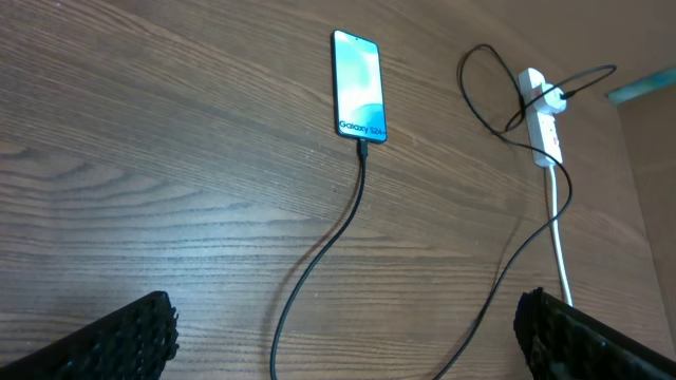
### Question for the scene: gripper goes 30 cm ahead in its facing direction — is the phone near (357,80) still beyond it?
Yes.

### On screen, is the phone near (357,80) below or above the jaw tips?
Above.

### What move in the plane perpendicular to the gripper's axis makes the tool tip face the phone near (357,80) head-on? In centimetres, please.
2.5 cm right; 0.2 cm up.

